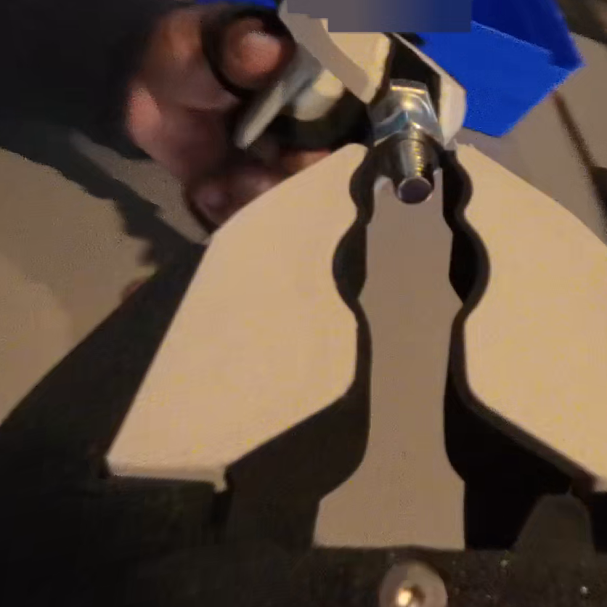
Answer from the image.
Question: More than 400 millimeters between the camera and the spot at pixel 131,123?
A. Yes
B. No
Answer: B.

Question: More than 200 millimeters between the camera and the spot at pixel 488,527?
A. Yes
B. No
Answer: A.

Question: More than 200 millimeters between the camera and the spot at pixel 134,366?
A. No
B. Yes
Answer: A.

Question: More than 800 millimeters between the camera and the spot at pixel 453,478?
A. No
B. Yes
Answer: A.

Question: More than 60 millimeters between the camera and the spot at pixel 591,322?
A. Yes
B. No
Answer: A.

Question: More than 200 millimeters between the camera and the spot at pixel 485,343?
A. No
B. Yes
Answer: A.

